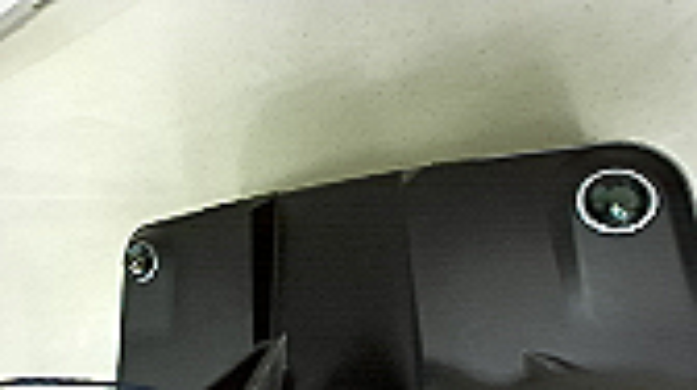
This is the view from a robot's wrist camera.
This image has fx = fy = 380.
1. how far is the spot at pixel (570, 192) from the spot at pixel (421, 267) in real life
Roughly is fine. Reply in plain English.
6 in or so.
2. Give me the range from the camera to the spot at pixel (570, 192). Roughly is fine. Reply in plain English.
It's about 13 in away.
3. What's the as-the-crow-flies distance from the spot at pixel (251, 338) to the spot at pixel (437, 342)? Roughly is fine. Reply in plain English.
I'd say 8 in.
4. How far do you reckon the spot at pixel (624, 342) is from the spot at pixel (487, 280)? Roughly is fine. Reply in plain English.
Somewhere around 4 in.
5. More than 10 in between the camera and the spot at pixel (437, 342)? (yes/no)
Yes.
